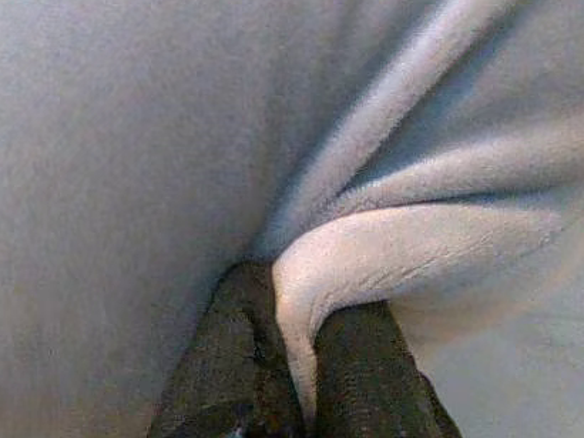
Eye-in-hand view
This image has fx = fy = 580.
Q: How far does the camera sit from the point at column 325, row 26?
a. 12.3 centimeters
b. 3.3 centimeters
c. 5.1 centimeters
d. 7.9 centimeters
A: d. 7.9 centimeters
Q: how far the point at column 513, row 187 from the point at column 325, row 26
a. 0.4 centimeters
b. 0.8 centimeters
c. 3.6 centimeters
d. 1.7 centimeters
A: c. 3.6 centimeters
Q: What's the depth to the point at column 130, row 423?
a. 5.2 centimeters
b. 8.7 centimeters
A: b. 8.7 centimeters
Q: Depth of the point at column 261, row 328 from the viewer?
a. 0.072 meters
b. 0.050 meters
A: a. 0.072 meters
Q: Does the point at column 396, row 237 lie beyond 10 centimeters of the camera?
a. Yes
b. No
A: b. No
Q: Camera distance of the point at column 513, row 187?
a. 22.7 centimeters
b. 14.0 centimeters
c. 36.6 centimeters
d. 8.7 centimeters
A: d. 8.7 centimeters
